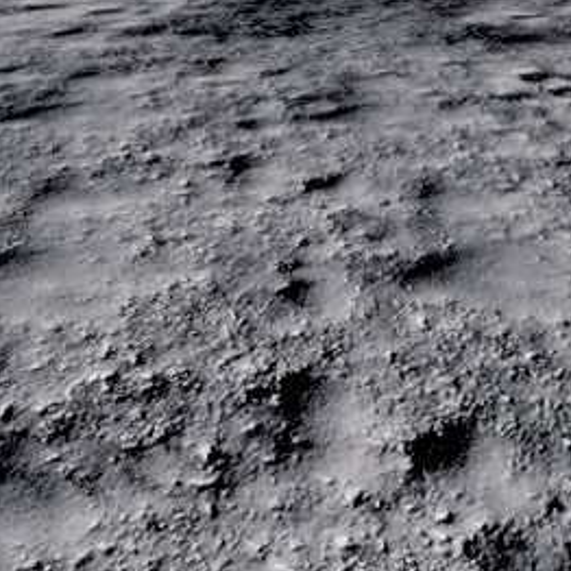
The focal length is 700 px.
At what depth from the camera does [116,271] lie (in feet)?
20.1

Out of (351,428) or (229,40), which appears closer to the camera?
(351,428)

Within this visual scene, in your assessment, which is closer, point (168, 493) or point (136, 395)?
point (168, 493)

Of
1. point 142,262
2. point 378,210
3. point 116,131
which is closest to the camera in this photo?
point 142,262

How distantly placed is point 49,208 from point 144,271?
1.61m

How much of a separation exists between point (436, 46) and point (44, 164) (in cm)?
813

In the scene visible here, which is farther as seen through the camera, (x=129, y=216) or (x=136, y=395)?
(x=129, y=216)

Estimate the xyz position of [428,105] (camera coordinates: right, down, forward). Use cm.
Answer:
(193, -241, 1065)

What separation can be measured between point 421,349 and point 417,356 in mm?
99

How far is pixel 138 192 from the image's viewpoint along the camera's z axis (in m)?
7.52

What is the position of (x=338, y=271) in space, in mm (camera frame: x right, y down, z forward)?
(450, -84, 6453)

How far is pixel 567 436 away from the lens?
191 inches

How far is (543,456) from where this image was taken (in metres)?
4.67

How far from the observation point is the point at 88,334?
5297mm

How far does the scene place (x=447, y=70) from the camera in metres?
12.2

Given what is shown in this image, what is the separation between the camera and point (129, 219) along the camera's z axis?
22.9 feet

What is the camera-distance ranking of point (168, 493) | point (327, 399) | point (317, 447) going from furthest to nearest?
point (327, 399) > point (317, 447) > point (168, 493)

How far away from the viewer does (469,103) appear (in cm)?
1085

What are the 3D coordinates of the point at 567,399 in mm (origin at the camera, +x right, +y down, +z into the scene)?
(2000, 858, 5204)

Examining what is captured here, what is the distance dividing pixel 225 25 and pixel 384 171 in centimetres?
692

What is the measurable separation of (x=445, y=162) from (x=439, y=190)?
0.85m

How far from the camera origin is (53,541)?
3628mm

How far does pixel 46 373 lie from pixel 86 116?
5.40 metres
